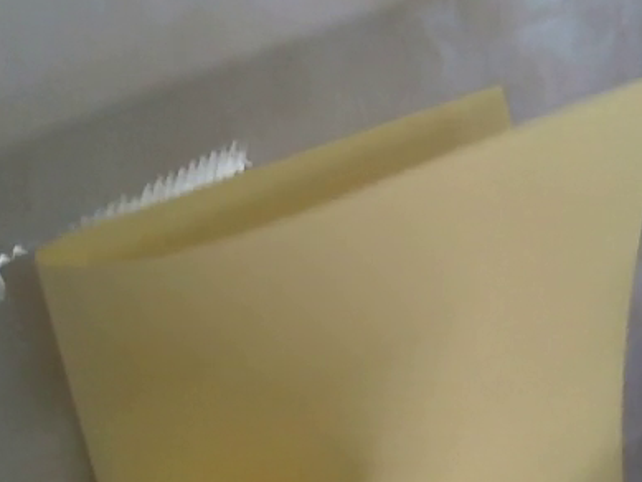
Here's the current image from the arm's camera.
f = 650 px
depth at the spot at (x=296, y=375) ... 0.09 m.
camera-to-spot at (x=603, y=448) distance ... 0.14 m.
the spot at (x=106, y=136) depth estimate ... 0.08 m.
the spot at (x=385, y=37) distance from lens ... 0.11 m.
